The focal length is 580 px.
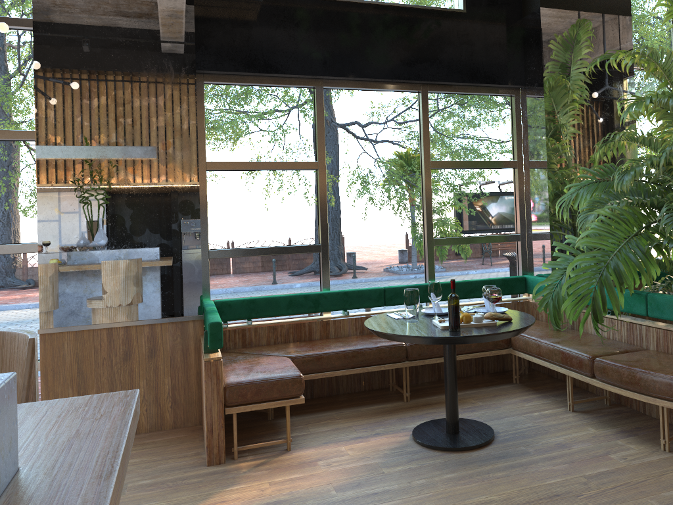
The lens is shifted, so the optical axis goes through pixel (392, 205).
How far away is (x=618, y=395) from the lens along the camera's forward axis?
14.1 feet

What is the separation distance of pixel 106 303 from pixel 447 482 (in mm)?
2550

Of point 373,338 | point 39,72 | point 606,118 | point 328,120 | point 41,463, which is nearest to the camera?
point 41,463

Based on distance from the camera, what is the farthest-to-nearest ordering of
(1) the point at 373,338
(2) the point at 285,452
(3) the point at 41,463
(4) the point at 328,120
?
(4) the point at 328,120, (1) the point at 373,338, (2) the point at 285,452, (3) the point at 41,463

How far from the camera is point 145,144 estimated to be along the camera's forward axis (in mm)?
4111

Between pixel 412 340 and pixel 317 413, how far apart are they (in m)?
1.41

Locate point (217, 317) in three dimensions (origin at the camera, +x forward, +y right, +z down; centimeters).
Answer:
(367, -109, 70)

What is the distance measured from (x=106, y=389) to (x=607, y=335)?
360cm

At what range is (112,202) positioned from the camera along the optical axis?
13.2ft

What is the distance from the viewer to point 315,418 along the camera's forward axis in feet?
13.8

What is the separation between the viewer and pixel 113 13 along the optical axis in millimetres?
4070

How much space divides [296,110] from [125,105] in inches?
53.4

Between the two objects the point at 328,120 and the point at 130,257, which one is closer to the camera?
the point at 130,257

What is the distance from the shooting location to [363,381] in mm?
4840

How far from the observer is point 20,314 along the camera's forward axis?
13.8 feet

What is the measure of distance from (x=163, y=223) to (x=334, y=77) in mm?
1835

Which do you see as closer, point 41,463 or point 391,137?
point 41,463

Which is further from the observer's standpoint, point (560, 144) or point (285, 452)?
point (560, 144)

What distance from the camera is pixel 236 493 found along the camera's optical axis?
3.08 meters

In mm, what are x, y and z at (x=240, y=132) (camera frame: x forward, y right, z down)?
(4762, -1241, -598)

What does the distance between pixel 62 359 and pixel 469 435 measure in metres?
2.73

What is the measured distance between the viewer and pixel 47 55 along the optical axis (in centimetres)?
392

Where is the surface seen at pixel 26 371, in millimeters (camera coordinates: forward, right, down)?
(1662, -1040, 471)
